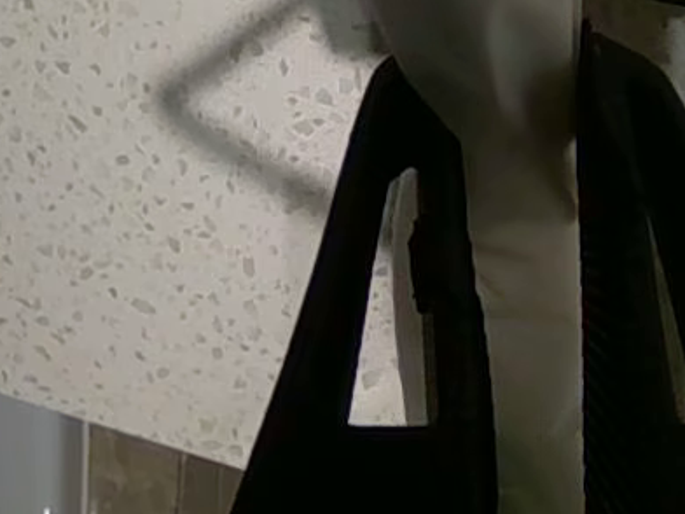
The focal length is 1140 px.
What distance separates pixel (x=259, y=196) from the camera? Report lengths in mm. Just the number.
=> 290
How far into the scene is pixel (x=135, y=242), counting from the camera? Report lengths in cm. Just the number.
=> 30.9
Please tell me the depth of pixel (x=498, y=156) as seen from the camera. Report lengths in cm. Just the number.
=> 13.2
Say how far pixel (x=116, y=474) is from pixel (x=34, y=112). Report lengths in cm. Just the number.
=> 44.4
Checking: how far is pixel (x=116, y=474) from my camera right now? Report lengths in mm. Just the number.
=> 710
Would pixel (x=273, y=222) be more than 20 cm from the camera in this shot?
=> yes
